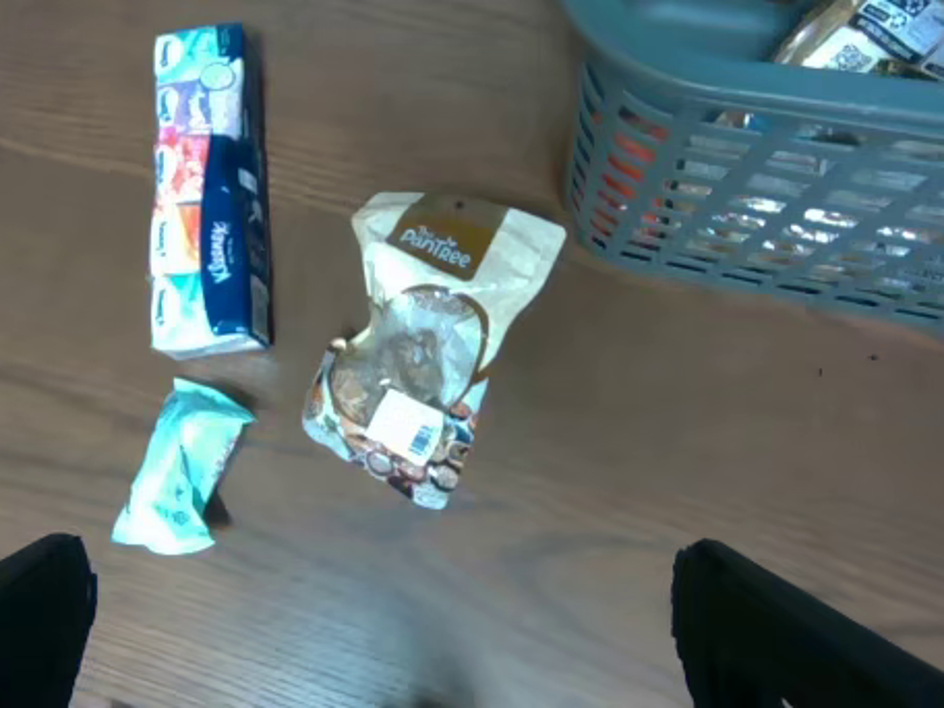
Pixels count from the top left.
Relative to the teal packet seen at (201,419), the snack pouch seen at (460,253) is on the right in the image.
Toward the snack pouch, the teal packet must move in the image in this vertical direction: up.
